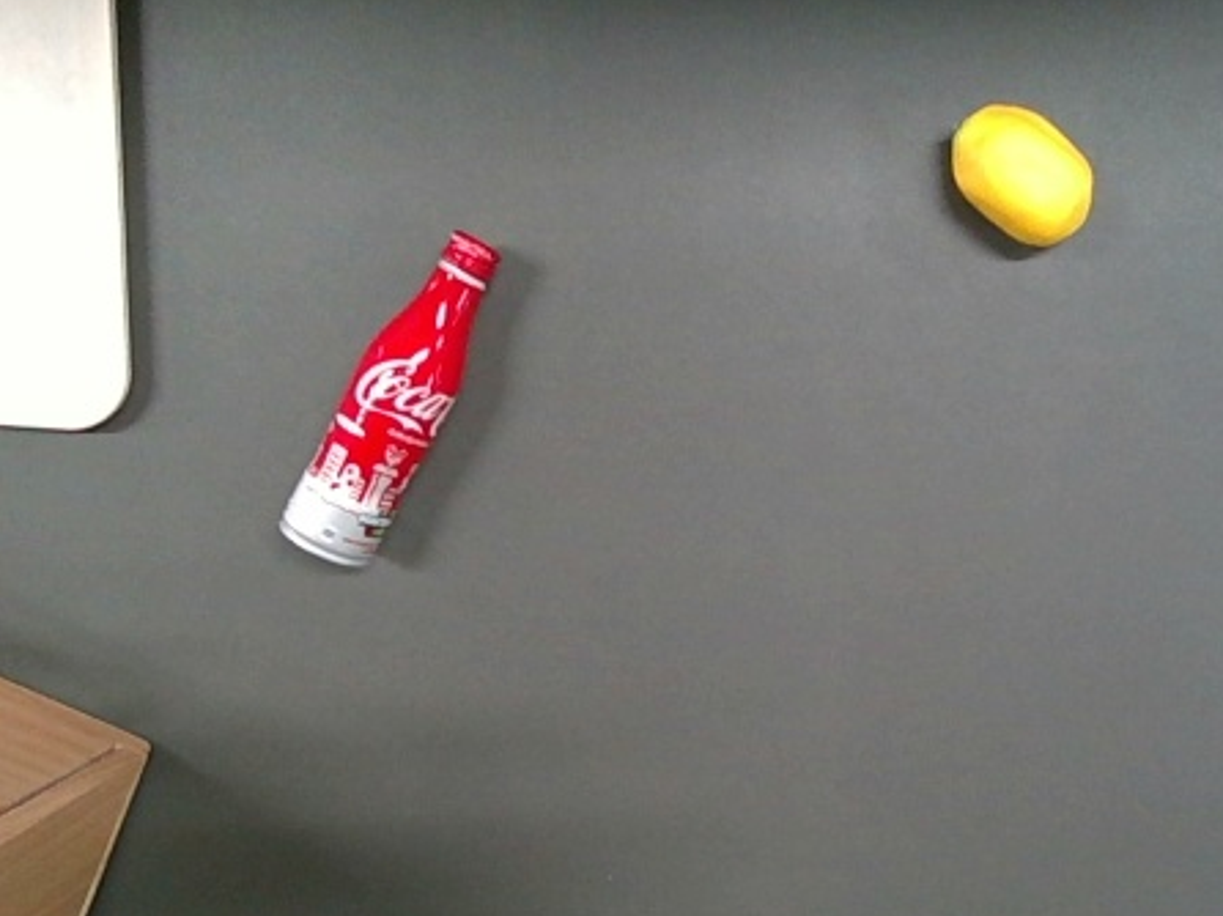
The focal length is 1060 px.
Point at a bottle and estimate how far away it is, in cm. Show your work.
Position in the image: (404, 390)
Edge pixels: (318, 556), (478, 241)
Size in the image = √((478 - 318)² + (556 - 241)²) = 353 px
Real size ≈ 18.9 cm
Depth = focal length · real size / size in the image = 1060 · 18.9 / 353 = 56.8 cm
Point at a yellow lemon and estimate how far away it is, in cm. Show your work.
Position in the image: (1018, 165)
Edge pixels: (967, 118), (1075, 227)
Size in the image = √((1075 - 967)² + (227 - 118)²) = 153 px
Real size ≈ 7.9 cm
Depth = focal length · real size / size in the image = 1060 · 7.9 / 153 = 54.7 cm
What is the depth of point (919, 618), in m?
0.624
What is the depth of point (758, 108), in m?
0.569
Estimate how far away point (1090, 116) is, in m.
0.573
